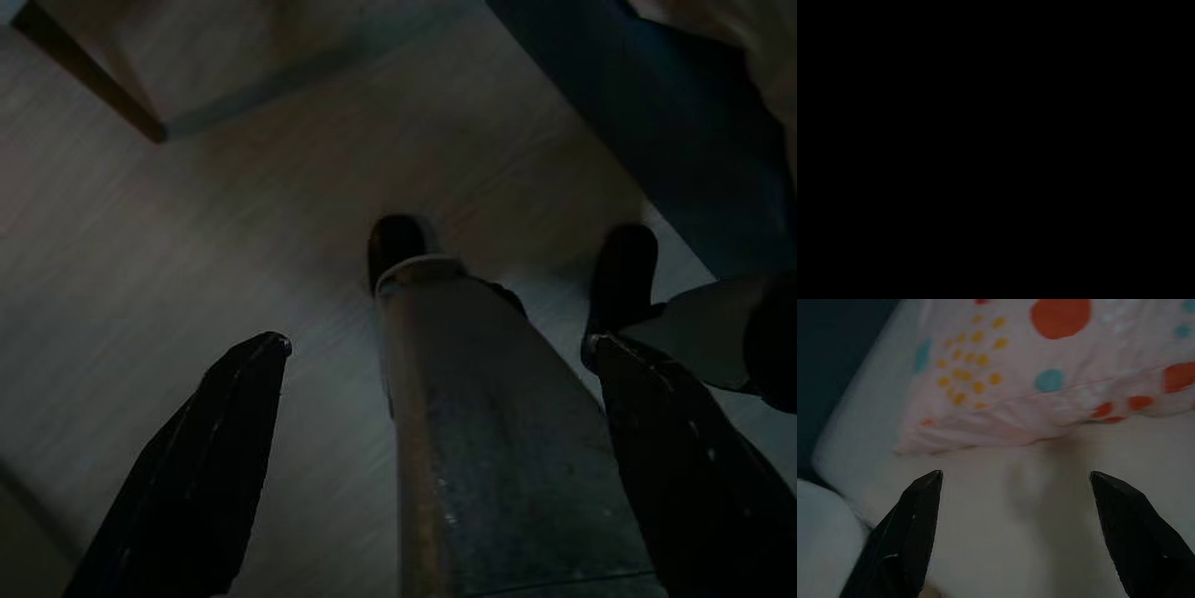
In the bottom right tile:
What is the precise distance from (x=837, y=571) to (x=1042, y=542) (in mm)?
425

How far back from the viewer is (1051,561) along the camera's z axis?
28.7 centimetres

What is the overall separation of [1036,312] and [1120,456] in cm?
18.9

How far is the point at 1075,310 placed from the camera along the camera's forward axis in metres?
0.26

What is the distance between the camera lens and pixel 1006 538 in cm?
32.4

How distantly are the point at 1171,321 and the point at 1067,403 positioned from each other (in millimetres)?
113

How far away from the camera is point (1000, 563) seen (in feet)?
1.03

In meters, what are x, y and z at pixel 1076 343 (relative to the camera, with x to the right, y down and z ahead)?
(0.080, -0.102, 0.249)

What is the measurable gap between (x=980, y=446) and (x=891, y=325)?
69.1 centimetres

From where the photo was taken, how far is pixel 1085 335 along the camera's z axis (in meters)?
0.25

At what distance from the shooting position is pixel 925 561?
8.2 centimetres

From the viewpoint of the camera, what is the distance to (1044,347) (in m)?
0.26

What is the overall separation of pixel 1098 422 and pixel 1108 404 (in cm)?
6.5

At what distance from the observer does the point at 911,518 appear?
0.07 metres

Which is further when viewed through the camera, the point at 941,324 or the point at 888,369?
the point at 888,369

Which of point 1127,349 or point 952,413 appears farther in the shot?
point 952,413

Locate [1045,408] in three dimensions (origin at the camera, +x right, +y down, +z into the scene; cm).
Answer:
(5.5, -4.2, 27.9)

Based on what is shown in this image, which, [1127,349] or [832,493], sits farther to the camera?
[832,493]

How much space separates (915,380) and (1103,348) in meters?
0.25

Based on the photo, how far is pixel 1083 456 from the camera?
0.32 meters

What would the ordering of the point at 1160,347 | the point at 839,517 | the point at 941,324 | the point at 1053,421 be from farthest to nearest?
the point at 839,517 > the point at 941,324 > the point at 1053,421 > the point at 1160,347

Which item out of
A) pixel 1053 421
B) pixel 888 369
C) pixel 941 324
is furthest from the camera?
pixel 888 369

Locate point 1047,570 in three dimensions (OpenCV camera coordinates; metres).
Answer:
(0.058, 0.141, 0.285)
